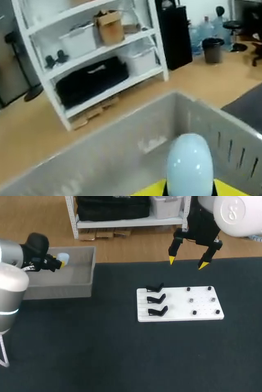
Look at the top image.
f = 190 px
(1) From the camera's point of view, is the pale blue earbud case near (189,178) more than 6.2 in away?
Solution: No.
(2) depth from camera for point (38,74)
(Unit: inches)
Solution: Somewhere near 58.8 in.
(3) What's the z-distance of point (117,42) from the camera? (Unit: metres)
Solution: Roughly 1.615 m.
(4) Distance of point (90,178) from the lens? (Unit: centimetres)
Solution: Depth: 26.6 cm.
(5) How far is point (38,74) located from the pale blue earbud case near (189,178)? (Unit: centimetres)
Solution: I'd say 165.0 cm.
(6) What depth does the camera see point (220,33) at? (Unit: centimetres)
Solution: 222.9 cm.
